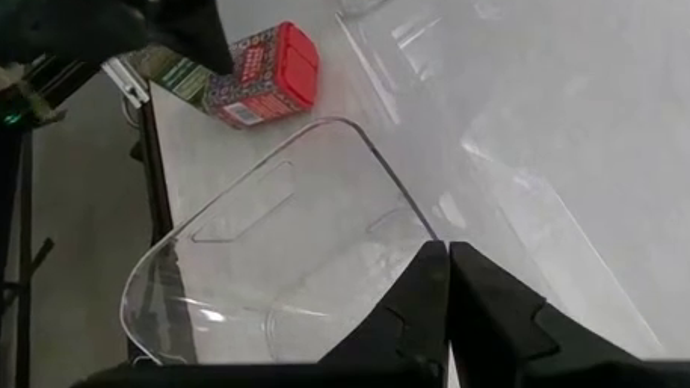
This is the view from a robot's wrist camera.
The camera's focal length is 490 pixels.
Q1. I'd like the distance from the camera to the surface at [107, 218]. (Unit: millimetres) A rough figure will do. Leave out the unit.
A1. 2025

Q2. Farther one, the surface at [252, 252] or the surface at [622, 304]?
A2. surface at [252, 252]

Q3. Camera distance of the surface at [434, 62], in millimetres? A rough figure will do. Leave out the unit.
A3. 368

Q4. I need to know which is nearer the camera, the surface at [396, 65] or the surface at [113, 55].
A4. surface at [113, 55]

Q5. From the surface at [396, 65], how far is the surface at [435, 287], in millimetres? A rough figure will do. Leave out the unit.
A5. 329

